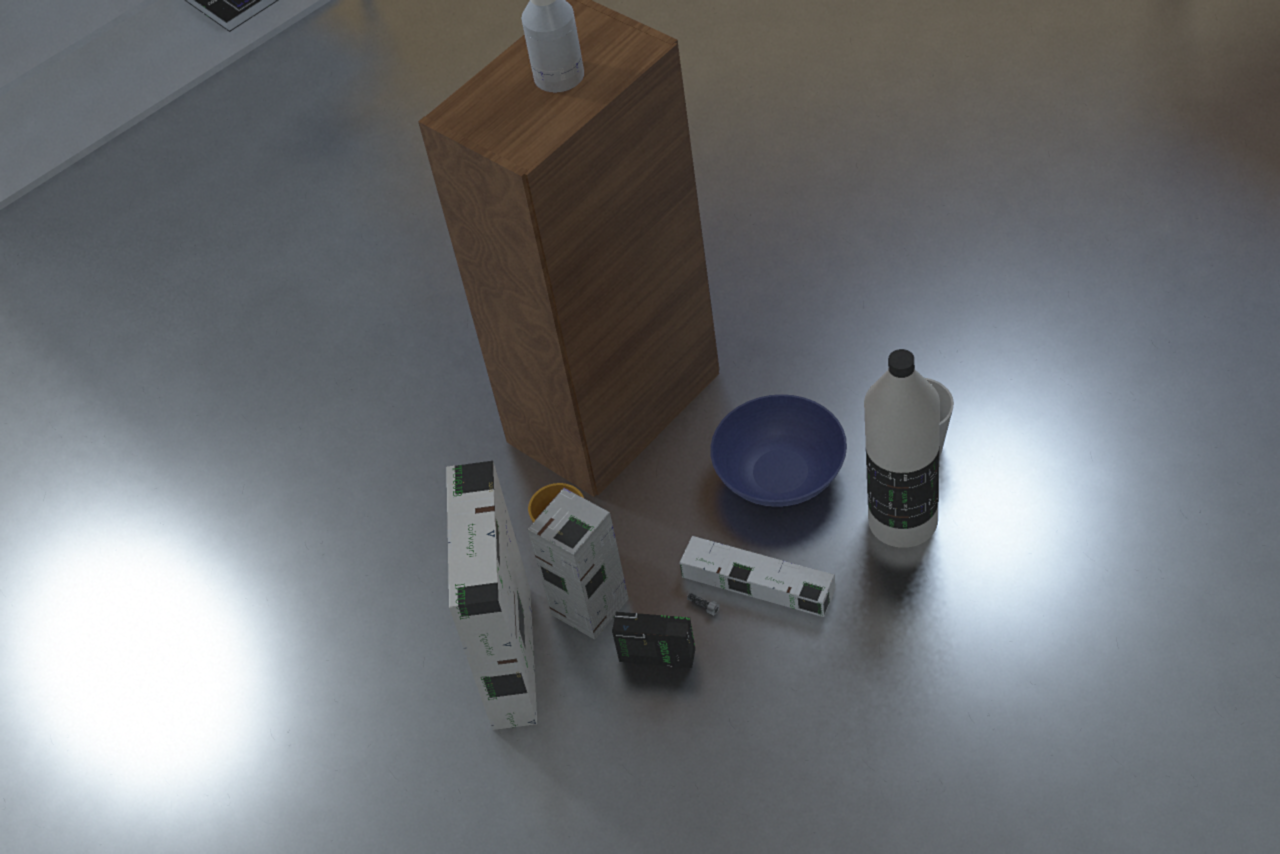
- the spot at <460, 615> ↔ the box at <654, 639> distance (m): 0.3
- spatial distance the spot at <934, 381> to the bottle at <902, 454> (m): 0.2
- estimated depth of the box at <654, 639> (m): 2.2
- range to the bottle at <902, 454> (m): 2.2
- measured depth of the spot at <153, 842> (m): 2.2
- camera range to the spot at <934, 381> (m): 2.4
